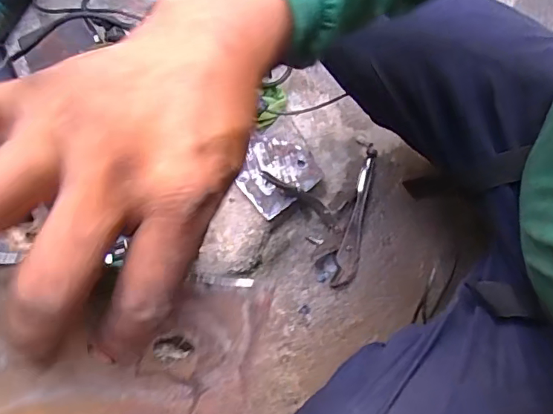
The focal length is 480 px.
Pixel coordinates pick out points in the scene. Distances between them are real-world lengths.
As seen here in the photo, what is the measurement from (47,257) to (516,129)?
46.2 cm

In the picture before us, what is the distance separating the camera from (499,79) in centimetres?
47.3

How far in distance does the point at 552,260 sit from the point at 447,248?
0.43 meters

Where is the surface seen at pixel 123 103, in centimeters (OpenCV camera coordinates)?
(-5.3, -3.6, 16.6)

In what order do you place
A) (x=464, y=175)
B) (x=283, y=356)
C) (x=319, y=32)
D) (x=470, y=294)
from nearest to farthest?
(x=319, y=32)
(x=470, y=294)
(x=464, y=175)
(x=283, y=356)

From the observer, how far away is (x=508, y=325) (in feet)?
1.40

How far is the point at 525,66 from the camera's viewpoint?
0.47 meters

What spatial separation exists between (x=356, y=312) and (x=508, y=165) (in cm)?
34.3

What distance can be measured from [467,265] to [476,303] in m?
0.32

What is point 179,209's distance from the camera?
0.517ft

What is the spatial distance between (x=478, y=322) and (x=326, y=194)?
371 millimetres

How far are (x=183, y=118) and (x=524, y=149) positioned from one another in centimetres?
41.6

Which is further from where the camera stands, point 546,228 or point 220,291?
point 546,228

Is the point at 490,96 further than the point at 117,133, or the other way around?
the point at 490,96

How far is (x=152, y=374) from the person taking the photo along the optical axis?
21.3cm

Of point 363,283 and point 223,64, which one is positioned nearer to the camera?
point 223,64

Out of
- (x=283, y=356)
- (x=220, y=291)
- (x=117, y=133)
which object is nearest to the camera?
(x=117, y=133)

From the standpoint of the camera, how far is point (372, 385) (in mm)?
386

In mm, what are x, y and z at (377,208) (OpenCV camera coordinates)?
(160, 2, 761)

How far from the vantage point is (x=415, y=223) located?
30.14 inches

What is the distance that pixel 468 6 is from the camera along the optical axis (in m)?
0.50

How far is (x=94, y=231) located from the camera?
0.495 feet

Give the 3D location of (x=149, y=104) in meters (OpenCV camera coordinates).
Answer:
(-0.045, -0.036, 0.168)
